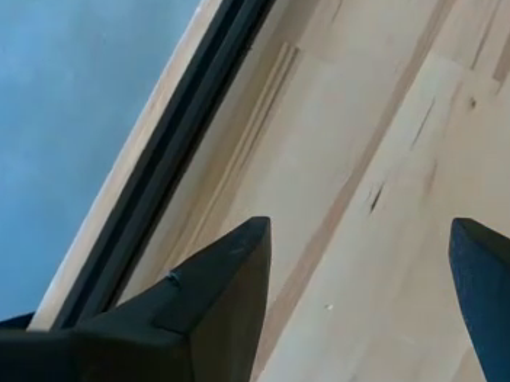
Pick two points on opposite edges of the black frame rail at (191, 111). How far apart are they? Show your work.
Actual size ≈ 2.5 cm
Opposite edges: (170, 101), (209, 121)
Size in the image = √((209 − 170)² + (121 − 101)²) = 44 px
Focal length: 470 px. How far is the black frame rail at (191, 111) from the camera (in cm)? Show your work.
Distance = focal length × actual size / size in the image = 470 × 2.5 / 44 = 26.7 cm
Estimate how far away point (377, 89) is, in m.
0.26
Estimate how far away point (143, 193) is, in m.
0.27
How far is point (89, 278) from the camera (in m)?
0.27
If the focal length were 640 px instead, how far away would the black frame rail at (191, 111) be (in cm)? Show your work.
Distance = focal length × actual size / size in the image = 640 × 2.5 / 44 = 36.4 cm
